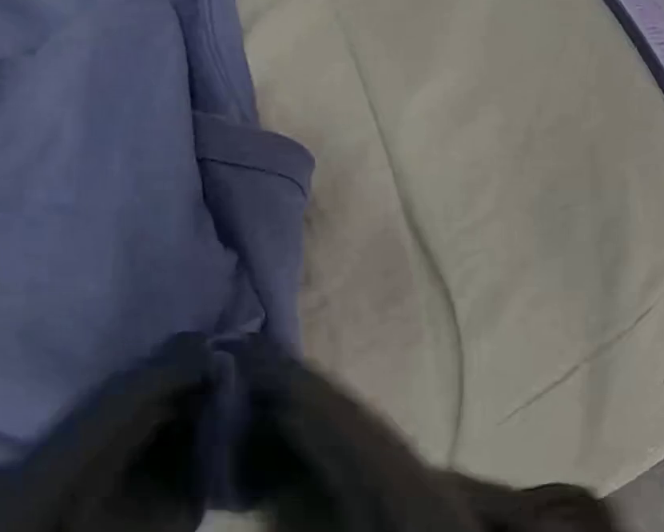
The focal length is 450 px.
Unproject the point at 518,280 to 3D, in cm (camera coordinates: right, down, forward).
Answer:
(7.6, 0.9, 18.1)

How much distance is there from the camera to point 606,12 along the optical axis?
0.228 metres

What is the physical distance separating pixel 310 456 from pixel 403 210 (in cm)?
12.8

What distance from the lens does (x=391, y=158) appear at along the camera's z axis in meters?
0.188

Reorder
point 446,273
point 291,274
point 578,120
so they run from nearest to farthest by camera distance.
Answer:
point 291,274 < point 446,273 < point 578,120

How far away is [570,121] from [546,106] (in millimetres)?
15

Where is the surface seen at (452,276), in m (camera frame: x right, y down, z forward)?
(0.047, 0.006, 0.178)

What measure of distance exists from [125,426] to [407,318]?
0.121 m

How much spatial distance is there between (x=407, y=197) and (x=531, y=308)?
0.227 feet

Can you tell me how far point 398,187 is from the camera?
7.27 inches

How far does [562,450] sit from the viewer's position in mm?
168

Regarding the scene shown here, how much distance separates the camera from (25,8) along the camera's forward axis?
0.183 m

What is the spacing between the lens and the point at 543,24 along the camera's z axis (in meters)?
0.217

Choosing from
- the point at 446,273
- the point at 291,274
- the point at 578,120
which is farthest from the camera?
the point at 578,120

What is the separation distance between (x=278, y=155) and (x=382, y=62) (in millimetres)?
81

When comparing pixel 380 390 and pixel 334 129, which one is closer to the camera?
pixel 380 390

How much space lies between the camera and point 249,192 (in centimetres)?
15.3

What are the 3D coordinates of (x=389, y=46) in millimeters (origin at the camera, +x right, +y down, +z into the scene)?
(31, -103, 202)

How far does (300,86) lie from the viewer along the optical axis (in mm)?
192

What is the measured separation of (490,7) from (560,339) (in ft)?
0.564

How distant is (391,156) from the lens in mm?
188

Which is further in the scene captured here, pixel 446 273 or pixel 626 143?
pixel 626 143
